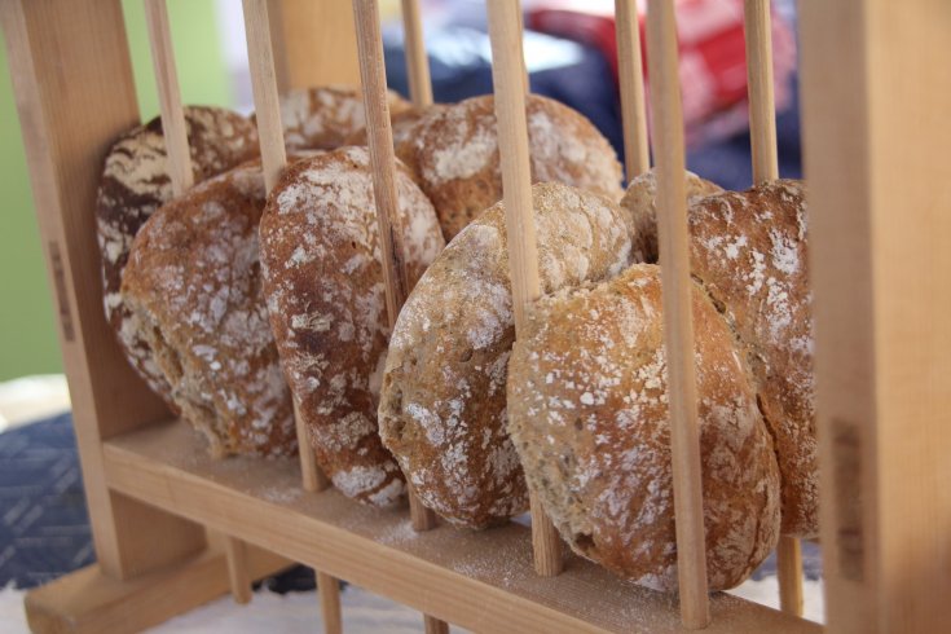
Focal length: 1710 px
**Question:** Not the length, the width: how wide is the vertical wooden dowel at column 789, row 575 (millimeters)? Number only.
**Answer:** 13

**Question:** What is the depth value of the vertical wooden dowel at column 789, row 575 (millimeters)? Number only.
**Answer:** 892

